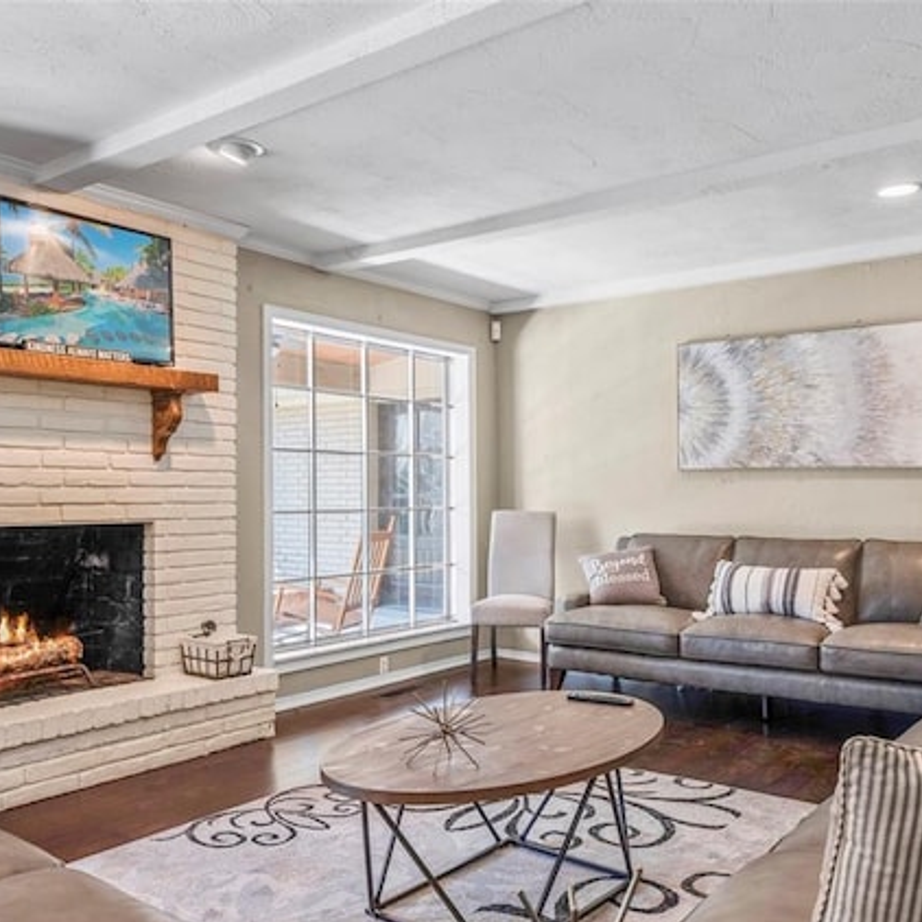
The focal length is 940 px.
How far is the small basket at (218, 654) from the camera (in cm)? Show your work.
Edges: (180, 657), (256, 655)
Physical size: about 34.2 cm
Apparent size = sqrt((256 - 180)^2 + (657 - 655)^2) = 76 px
Distance from the camera = focal length * physical size / apparent size = 940 * 34.2 / 76 = 423.0 cm
